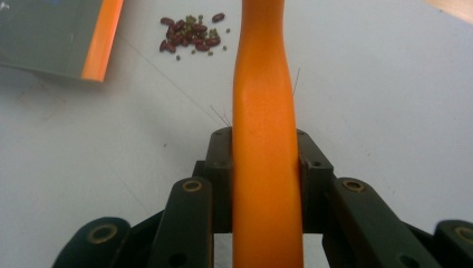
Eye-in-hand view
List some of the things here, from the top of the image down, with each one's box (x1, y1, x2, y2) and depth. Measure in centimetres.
red kidney bean: [161, 17, 174, 26], 27.3 cm
red kidney bean: [192, 23, 207, 32], 26.4 cm
red kidney bean: [205, 38, 221, 47], 26.0 cm
red kidney bean: [195, 44, 210, 51], 25.7 cm

